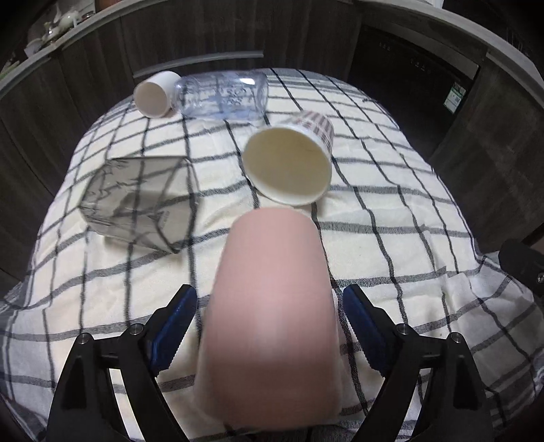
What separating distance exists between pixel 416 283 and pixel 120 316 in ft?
0.848

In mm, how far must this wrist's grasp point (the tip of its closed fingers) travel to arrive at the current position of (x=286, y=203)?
82

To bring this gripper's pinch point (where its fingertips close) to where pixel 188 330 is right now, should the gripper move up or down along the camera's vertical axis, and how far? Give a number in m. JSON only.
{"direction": "down", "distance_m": 0.036}

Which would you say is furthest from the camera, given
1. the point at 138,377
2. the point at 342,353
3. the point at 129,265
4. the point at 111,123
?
the point at 111,123

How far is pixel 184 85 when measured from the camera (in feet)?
0.681

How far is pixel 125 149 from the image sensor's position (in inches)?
8.75

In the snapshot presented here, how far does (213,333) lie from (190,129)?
0.256 meters

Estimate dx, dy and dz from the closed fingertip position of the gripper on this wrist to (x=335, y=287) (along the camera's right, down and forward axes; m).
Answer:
(0.050, 0.009, 0.021)

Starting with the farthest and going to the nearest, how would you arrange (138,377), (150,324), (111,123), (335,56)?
(335,56) > (111,123) > (150,324) > (138,377)

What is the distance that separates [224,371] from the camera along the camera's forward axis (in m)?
0.067

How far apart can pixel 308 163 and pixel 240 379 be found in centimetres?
14.1

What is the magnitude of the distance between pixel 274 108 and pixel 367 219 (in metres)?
0.215

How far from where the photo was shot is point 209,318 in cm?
8.8

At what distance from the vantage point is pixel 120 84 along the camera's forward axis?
0.594 m

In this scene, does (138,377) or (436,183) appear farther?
(436,183)

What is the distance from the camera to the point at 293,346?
0.071m

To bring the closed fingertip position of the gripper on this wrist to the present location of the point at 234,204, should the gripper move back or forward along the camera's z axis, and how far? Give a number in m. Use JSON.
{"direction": "forward", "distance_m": 0.052}

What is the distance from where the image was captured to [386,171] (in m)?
0.223

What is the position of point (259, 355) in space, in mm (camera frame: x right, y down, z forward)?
(-4, 47, 68)

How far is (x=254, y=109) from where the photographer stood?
23.1 cm

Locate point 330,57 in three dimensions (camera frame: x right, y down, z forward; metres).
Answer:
(0.275, -0.792, 0.679)

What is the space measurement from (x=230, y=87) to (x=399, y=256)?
0.850 feet

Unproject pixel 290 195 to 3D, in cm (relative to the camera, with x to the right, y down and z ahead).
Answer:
(1.8, -3.1, 17.9)

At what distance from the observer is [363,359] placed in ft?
0.407

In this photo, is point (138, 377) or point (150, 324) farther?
point (150, 324)

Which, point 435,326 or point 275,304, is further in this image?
point 435,326

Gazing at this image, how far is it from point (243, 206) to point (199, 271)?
0.068 m
